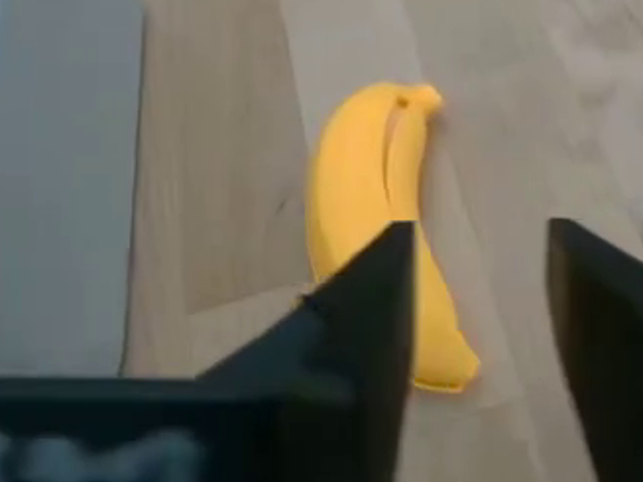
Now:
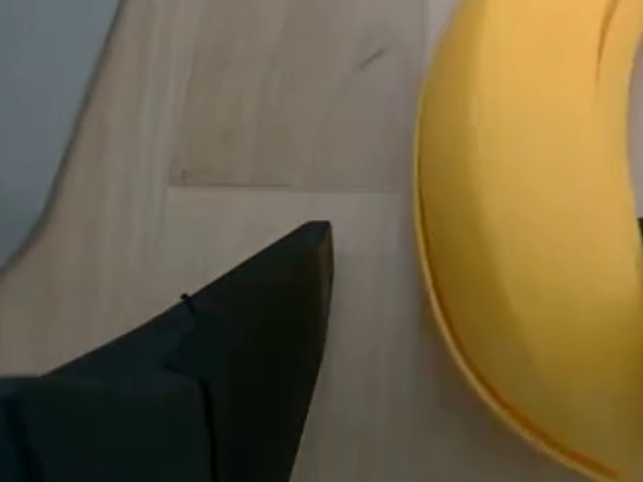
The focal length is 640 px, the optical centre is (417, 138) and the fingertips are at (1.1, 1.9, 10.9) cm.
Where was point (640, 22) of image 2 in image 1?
[416, 134]
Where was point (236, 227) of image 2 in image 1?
[232, 326]
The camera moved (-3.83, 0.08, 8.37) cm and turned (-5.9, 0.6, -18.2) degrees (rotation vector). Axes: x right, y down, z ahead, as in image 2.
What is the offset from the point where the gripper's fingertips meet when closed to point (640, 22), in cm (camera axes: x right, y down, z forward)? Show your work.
Match in image 1: (416, 134)
Lens distortion: small
Without the rotation = (416, 134) rotated by (5.9, -0.6, 18.2) degrees = (421, 68)
Parallax in x = 421 - 640 = -219 px
Pixels from centre = 421 - 417 = 4 px
Depth = (focal length * move right - pixels from centre * move ahead) / parallax = (640 * (-3.83) - 4 * 8.37) / (-219) = (-2451.2 - 33.48) / (-219) = -2484.68 / (-219) = 11.3 cm
Right of the camera = (x - centre x) * depth / focal length = (640 - 417) * 11.3 / 640 = 3.9 cm
Down from the camera = (y - centre y) * depth / focal length = (22 - 138) * 11.3 / 640 = -2.0 cm
Offset = (right, down, depth) - fingertips = (3.9, -2.0, 11.3) - (1.1, 1.9, 10.9) = (2.8, -3.9, 0.4) cm
Between the fingers? no
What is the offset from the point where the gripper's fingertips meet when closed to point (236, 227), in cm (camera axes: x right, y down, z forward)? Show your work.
Match in image 1: (232, 326)
Lens distortion: small
Without the rotation = (232, 326) rotated by (5.9, -0.6, 18.2) degrees = (190, 191)
Parallax in x = 190 - 236 = -46 px
Pixels from centre = 190 - 417 = -227 px
Depth = (focal length * move right - pixels from centre * move ahead) / parallax = (640 * (-3.83) - (-227) * 8.37) / (-46) = (-2451.2 - (-1899.99)) / (-46) = -551.21 / (-46) = 12.0 cm
Right of the camera = (x - centre x) * depth / focal length = (236 - 417) * 12.0 / 640 = -3.4 cm
Down from the camera = (y - centre y) * depth / focal length = (227 - 138) * 12.0 / 640 = 1.7 cm
Offset = (right, down, depth) - fingertips = (-3.4, 1.7, 12.0) - (1.1, 1.9, 10.9) = (-4.5, -0.2, 1.1) cm
Between the fingers? maybe
